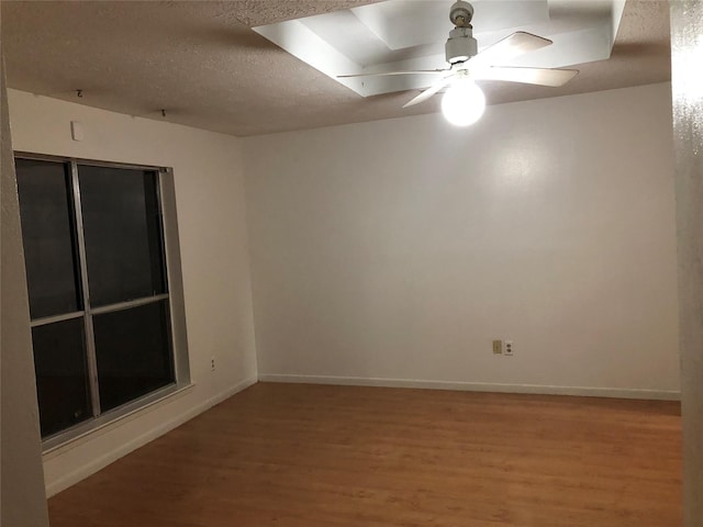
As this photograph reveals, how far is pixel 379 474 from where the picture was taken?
11.0ft

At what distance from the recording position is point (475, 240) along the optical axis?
471cm

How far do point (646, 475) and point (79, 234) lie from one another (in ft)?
12.4

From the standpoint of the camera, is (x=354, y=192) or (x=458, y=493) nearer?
(x=458, y=493)

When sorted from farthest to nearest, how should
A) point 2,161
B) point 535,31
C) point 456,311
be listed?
point 456,311, point 535,31, point 2,161

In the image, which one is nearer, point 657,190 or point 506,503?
point 506,503

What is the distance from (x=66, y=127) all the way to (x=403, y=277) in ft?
9.48

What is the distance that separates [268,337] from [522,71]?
3.65m

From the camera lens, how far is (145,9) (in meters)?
2.16

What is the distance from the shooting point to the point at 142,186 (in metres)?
4.37

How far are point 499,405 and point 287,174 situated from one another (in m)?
2.83

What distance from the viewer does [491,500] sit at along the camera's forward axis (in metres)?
2.97

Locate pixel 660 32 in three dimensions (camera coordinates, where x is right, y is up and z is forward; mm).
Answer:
(1588, 1188, 2824)

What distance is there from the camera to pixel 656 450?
11.3 feet

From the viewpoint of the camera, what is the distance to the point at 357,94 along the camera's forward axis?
3846mm

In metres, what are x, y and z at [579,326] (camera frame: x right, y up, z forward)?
(1.86, -0.52, 4.49)

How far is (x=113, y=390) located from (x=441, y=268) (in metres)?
2.80

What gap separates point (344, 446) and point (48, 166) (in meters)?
2.68

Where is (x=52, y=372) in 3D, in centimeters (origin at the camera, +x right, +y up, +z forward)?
(-190, -69, 349)

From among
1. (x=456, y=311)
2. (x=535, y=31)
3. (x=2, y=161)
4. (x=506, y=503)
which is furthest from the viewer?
(x=456, y=311)

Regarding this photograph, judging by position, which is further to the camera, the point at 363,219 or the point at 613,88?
the point at 363,219

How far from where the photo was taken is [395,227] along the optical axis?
495 cm

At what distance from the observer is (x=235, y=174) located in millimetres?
5297
